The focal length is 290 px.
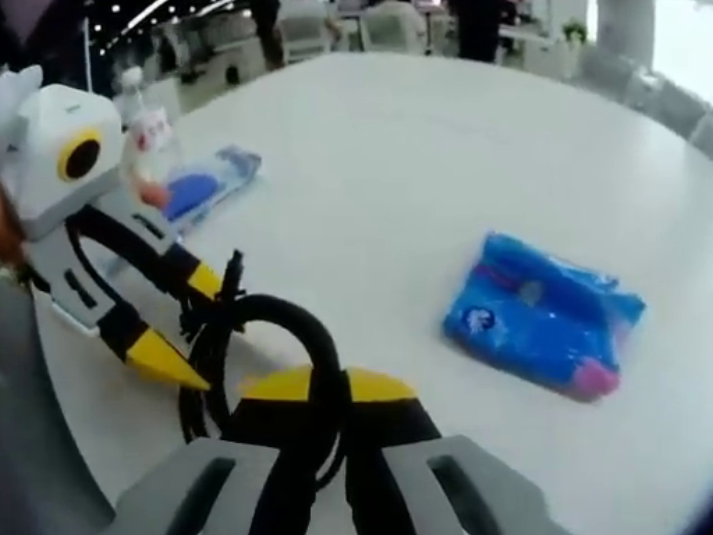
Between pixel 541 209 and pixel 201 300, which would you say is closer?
pixel 201 300

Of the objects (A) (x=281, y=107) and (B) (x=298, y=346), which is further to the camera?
(A) (x=281, y=107)

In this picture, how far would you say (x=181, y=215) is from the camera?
11.32 inches

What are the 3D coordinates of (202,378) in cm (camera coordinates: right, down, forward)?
(-8.5, 6.5, 14.3)

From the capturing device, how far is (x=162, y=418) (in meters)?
0.147

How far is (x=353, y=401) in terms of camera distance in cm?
8.4

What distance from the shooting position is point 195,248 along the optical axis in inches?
9.98

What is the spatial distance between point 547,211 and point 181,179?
43.1 cm

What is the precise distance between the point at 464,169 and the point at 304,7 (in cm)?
311.4

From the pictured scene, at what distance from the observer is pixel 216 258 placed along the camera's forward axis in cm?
24.3

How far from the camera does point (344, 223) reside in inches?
10.16

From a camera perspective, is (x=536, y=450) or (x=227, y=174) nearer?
(x=536, y=450)

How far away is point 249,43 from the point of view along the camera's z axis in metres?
3.218

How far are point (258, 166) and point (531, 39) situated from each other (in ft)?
9.957

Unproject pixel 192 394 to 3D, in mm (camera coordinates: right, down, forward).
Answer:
(-93, 78, 144)

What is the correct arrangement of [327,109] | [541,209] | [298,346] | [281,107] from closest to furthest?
[298,346], [541,209], [327,109], [281,107]

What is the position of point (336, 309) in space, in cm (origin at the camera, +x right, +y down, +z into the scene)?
(-1.3, 2.9, 20.0)

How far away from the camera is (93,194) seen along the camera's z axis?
11.7 cm

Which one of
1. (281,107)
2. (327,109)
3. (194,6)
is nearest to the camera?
(327,109)

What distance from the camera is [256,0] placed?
2.250 m

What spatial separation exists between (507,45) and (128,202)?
3340 millimetres

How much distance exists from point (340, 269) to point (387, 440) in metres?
0.165

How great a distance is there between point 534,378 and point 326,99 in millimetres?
557
